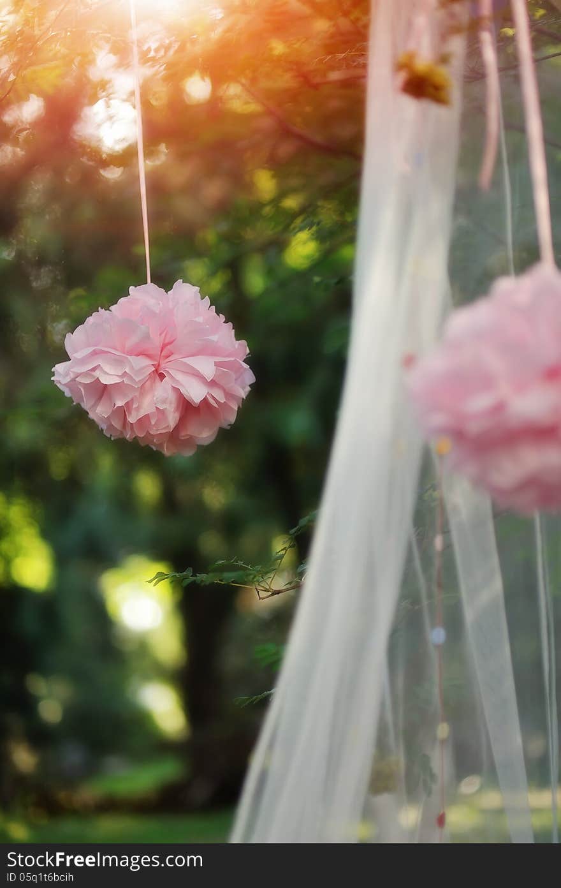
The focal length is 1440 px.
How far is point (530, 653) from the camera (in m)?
2.185
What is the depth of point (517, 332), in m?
1.651
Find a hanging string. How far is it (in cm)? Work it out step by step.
Position in the image: (438, 629)
Opposite edges: (438, 441), (441, 839)
Apparent size = √((441 − 438)² + (839 − 441)²) = 398 px
Real size ≈ 56.0 cm
Distance from the camera = focal length × real size ÷ apparent size = 1440 × 56.0 ÷ 398 = 202.6 cm
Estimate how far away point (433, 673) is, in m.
2.049
